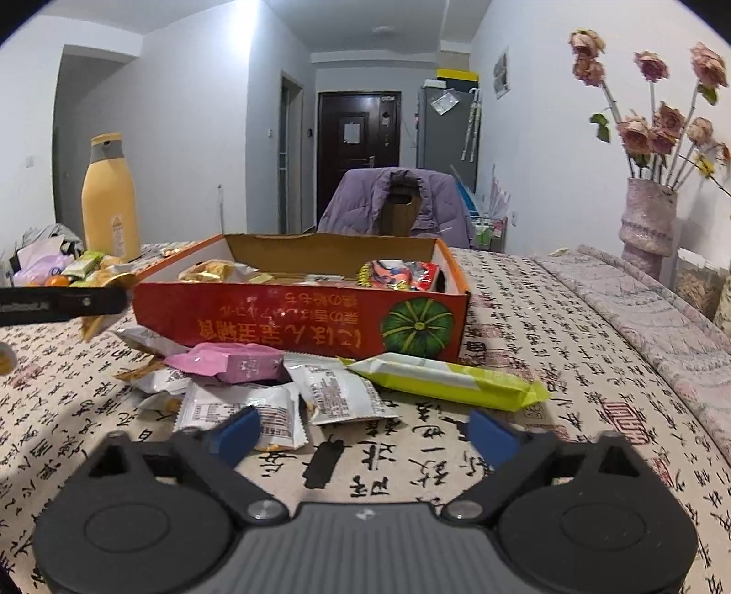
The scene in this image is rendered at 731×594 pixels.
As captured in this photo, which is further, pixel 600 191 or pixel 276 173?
pixel 276 173

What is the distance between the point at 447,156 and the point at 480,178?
0.385 m

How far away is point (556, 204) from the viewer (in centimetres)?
122.6

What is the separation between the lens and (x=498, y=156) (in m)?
2.058

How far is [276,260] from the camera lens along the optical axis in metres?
0.491

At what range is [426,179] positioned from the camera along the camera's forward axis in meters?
1.164

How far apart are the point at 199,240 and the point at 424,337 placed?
3047 mm

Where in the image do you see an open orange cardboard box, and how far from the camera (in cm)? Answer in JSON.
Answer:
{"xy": [293, 320], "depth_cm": 28.0}

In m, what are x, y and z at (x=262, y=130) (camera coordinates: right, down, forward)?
(-0.972, -1.854, 2.665)

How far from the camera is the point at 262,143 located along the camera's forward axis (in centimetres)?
273.6

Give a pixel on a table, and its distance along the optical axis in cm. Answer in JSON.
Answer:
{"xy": [426, 476], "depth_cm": 18.4}

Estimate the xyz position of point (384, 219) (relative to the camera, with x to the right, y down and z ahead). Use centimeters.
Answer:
(6.6, -42.3, 125.1)

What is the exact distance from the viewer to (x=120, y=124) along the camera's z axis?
2.243 m

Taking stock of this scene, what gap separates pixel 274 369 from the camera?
0.243m

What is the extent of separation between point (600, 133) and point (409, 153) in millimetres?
4301

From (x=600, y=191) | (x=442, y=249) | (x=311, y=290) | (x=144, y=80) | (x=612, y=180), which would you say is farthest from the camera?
(x=144, y=80)

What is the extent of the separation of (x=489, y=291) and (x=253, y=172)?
2.817m

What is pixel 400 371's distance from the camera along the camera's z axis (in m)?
0.235

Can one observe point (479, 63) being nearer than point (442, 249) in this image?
No
